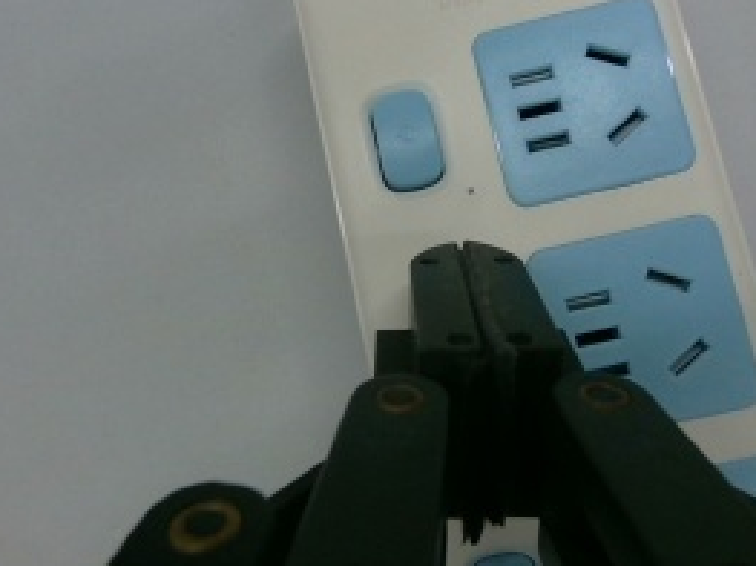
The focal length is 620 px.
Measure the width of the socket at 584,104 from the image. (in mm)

34

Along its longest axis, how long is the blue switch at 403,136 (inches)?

0.7

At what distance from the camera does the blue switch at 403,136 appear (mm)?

114

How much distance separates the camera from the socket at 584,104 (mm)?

113

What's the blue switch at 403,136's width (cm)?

1.2

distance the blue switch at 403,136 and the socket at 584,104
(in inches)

1.3

